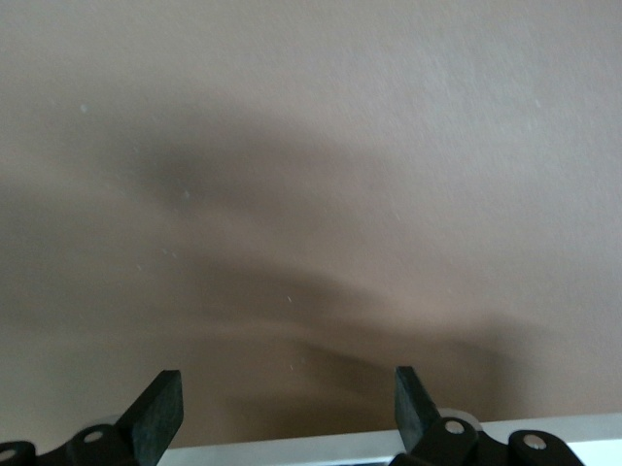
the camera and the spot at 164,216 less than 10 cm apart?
No

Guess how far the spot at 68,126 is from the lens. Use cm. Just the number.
18.7

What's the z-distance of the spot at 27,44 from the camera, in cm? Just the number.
17.7

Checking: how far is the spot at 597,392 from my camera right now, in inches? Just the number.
8.6

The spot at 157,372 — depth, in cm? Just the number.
23.1

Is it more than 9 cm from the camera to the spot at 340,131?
Yes

